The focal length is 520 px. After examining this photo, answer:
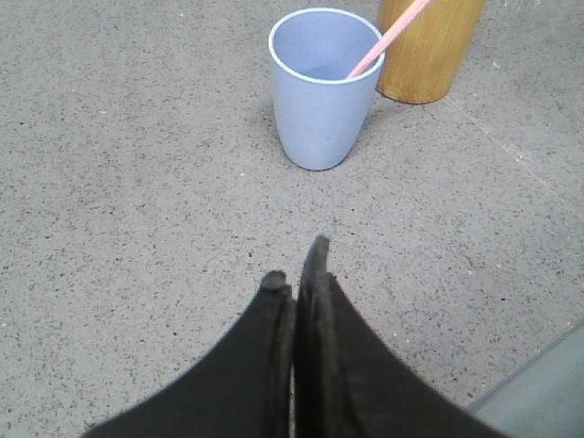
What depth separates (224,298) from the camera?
0.356 m

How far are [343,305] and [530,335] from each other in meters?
0.293

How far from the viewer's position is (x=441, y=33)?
1.323 feet

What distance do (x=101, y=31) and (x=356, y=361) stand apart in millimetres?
511

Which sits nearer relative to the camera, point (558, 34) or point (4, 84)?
point (4, 84)

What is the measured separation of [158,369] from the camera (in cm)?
32.9

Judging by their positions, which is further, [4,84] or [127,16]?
[127,16]

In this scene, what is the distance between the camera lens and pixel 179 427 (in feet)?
0.204

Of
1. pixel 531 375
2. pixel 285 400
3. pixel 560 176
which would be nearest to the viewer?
pixel 285 400

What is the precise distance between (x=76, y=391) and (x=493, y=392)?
253 mm

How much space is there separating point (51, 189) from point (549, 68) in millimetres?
461

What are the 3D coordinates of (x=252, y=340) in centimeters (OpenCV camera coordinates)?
(-0.7, 2.0, 8.9)

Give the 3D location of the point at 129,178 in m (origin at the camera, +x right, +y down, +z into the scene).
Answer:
(-0.126, -0.032, 0.409)

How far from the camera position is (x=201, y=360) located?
8.2 cm

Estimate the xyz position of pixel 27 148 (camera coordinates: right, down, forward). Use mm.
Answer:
(-211, -56, 422)

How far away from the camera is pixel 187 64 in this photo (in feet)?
1.594

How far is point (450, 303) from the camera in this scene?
360mm

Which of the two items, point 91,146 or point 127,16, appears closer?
point 91,146

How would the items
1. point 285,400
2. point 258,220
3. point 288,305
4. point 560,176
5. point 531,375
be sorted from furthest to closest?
point 560,176 > point 258,220 > point 531,375 > point 288,305 > point 285,400

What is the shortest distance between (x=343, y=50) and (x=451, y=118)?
13.2 cm

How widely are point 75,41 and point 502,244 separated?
1.387 ft

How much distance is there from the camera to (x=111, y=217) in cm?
38.8

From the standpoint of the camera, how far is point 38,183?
403 mm
